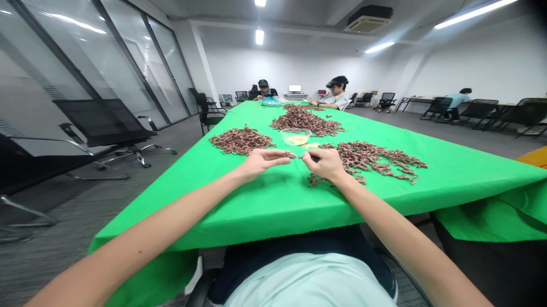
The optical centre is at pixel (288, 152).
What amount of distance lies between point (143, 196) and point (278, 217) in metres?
0.32

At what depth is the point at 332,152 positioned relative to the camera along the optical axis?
0.31m

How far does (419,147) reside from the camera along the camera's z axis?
59.8 cm

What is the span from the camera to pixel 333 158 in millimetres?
303

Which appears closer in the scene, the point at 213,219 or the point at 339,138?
the point at 213,219

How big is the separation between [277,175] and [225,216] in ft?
0.56

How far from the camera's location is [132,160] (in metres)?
1.58

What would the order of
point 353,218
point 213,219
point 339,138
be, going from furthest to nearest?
point 339,138 > point 353,218 > point 213,219

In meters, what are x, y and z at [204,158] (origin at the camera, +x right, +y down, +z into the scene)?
(-0.289, 0.027, 0.467)

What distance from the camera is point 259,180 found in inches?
14.41

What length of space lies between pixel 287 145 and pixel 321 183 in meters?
0.28

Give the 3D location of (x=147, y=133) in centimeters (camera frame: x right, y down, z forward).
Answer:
(-165.7, -29.8, 159.3)

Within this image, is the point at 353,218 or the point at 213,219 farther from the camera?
the point at 353,218

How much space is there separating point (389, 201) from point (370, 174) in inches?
4.13

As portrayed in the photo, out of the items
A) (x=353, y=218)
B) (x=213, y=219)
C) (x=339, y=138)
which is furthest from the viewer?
(x=339, y=138)

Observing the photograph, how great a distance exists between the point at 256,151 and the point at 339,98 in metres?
1.93

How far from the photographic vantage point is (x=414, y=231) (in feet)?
0.76

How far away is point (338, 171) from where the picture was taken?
0.995 feet

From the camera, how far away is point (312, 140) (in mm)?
645

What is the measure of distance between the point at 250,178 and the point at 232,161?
0.653ft

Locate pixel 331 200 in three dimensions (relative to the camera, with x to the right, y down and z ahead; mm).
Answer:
(99, 143, 306)

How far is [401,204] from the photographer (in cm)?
36.4
